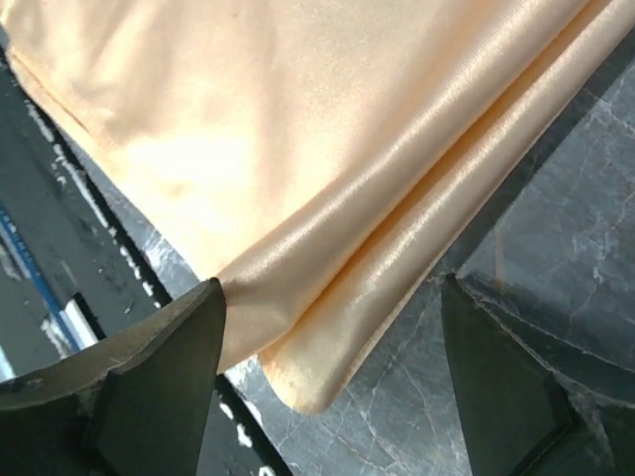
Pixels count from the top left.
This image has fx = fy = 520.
[INFO] the point at (391, 286) depth value: 150 mm.
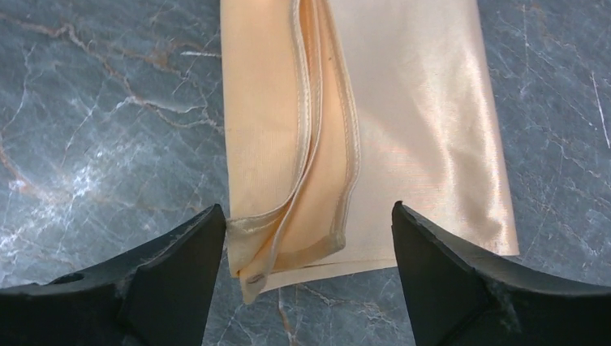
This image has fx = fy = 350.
[INFO] the point at (79, 199) depth value: 174 mm.
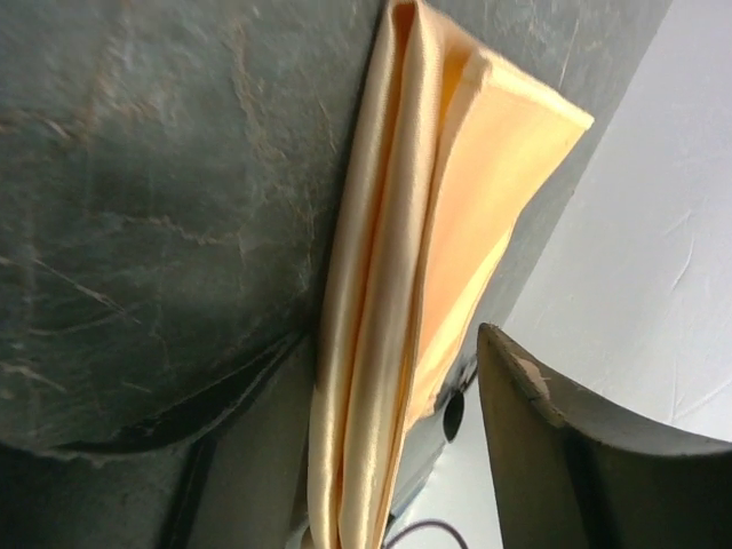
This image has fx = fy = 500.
[INFO] the point at (652, 68) depth value: 603 mm.
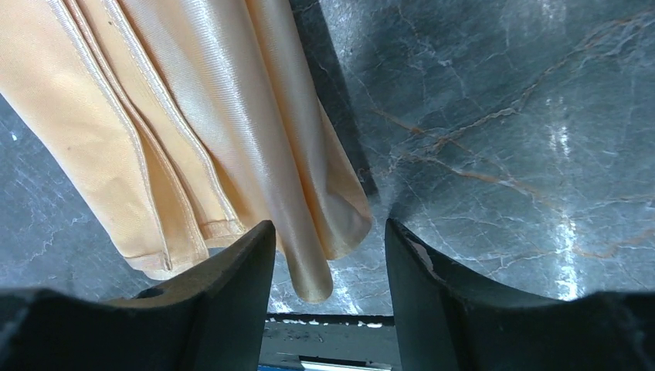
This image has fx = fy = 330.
[INFO] the point at (367, 289) depth value: 182 mm.
